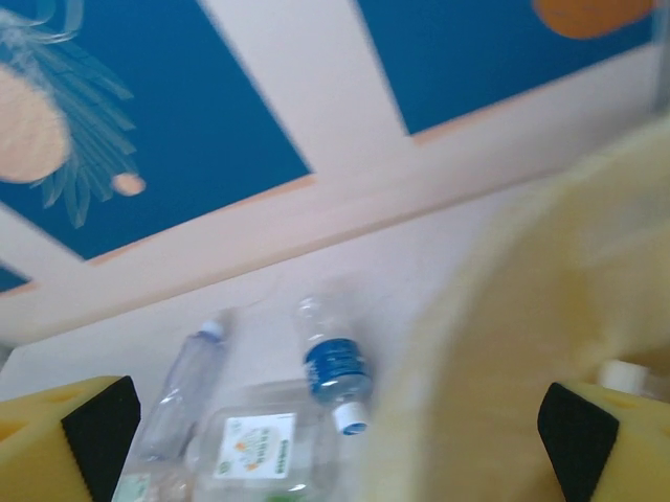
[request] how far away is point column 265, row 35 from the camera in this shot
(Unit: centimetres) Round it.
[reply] About 39 centimetres
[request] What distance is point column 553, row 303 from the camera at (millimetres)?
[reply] About 183 millimetres
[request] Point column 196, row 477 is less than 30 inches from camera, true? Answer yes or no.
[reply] Yes
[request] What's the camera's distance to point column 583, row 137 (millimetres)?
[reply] About 480 millimetres
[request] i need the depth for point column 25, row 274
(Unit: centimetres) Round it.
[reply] About 68 centimetres
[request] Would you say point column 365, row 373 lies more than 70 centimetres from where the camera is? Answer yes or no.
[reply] No
